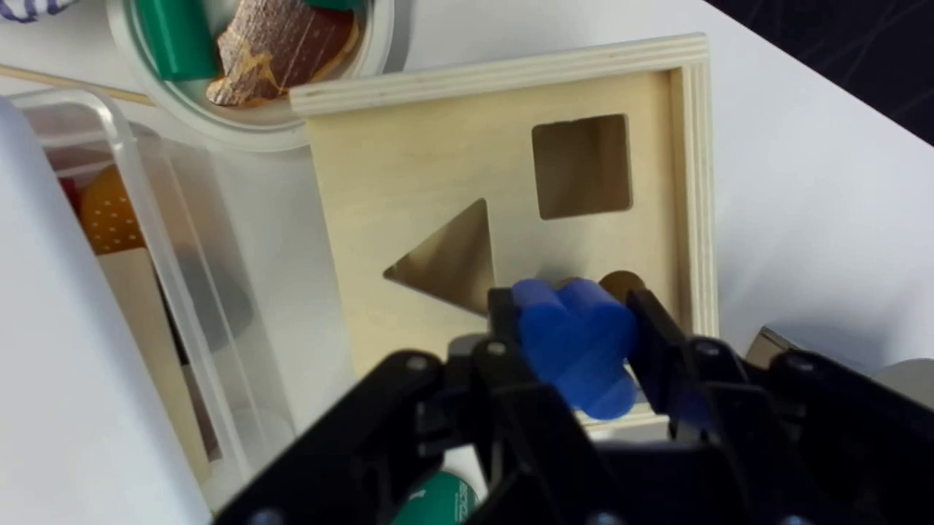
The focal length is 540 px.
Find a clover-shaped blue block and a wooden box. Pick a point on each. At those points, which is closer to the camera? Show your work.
Clover-shaped blue block: pixel (575, 321), depth ≈ 15.6 cm
Wooden box: pixel (514, 170), depth ≈ 19.1 cm
Comparison: 15.6 < 19.1
Closer to the camera: clover-shaped blue block
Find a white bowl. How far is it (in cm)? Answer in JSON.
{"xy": [264, 128], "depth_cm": 29.9}
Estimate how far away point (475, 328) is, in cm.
20.4
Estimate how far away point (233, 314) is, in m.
0.296
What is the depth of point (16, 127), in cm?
19.4
